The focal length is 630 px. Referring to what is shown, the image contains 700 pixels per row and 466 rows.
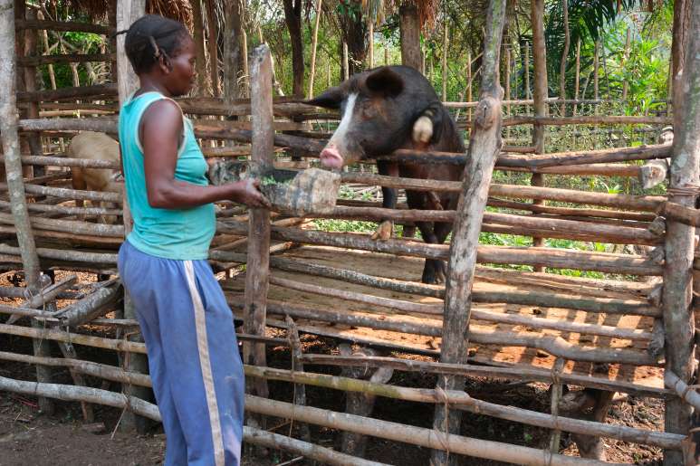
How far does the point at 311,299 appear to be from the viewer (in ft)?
14.1

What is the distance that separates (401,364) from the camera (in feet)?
10.7

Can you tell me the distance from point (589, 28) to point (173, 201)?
1157 cm

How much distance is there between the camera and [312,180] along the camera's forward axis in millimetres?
2336

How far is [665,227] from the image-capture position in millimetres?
2881

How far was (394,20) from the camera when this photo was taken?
14.0 meters

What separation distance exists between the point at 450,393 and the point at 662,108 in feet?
27.6

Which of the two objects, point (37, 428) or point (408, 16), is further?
point (408, 16)

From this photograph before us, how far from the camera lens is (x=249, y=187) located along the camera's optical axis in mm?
2305

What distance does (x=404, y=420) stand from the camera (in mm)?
4422

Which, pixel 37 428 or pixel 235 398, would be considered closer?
pixel 235 398

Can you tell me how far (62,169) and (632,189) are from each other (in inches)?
302

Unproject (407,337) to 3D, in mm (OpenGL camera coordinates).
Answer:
(339, -624, -3754)

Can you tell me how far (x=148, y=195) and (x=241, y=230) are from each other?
164 centimetres

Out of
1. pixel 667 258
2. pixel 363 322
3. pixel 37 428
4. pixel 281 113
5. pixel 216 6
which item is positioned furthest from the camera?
pixel 216 6

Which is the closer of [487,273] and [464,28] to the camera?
[487,273]

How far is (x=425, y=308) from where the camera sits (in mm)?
3377

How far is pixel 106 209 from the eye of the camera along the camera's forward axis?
426 centimetres

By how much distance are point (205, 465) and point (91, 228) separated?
2351 mm

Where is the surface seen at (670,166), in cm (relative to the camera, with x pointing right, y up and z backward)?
(142, 29, -281)

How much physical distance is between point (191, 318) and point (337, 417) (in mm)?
1395

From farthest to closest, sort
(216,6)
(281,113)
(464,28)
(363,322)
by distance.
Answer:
(464,28), (216,6), (281,113), (363,322)

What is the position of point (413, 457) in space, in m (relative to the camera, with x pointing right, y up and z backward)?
(0.40, -1.42, -4.00)
